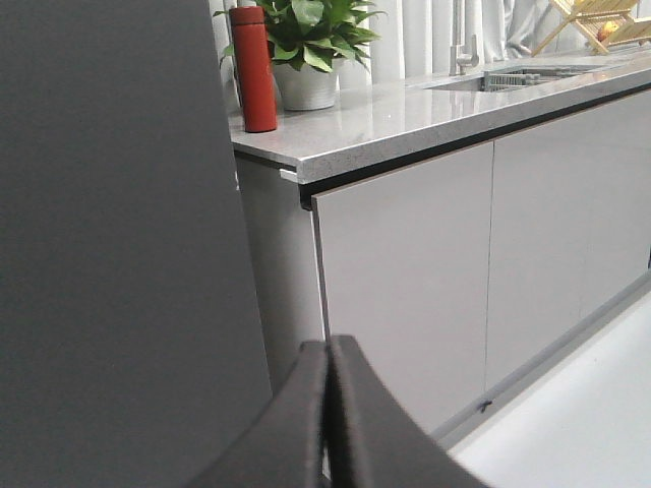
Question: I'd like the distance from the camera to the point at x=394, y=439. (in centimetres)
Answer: 7.3 cm

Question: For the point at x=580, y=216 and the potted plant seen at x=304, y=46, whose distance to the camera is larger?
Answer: The point at x=580, y=216

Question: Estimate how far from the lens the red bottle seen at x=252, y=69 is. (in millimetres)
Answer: 926 mm

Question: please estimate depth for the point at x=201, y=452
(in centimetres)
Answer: 73.7 cm

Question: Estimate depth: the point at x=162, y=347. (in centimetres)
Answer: 65.8 cm

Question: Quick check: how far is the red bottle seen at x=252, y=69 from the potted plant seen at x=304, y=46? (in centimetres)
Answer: 16.8 cm

